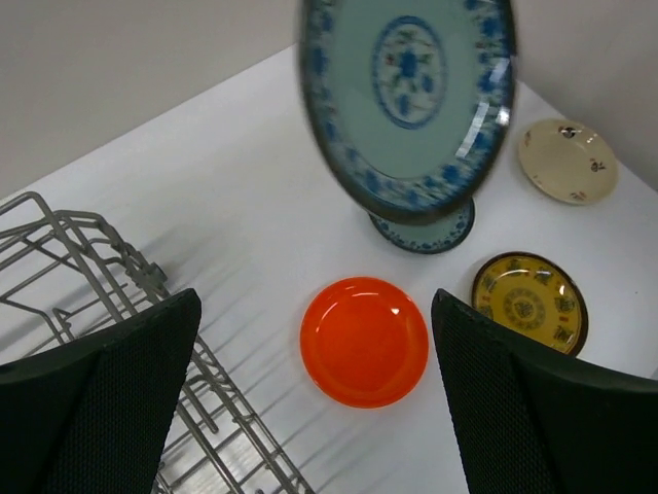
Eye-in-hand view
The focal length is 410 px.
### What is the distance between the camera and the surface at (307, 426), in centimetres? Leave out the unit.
44.1

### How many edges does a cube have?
12 edges

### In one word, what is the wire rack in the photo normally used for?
Drying

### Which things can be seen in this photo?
Plates, a wire rack, gripper fingers, a white table

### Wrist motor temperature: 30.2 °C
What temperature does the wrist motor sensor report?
30.2 °C

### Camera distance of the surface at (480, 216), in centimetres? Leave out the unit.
56.2

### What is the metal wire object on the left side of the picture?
A dish rack

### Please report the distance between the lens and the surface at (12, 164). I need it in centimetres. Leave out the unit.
48.5

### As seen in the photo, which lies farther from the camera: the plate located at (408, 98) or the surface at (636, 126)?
surface at (636, 126)

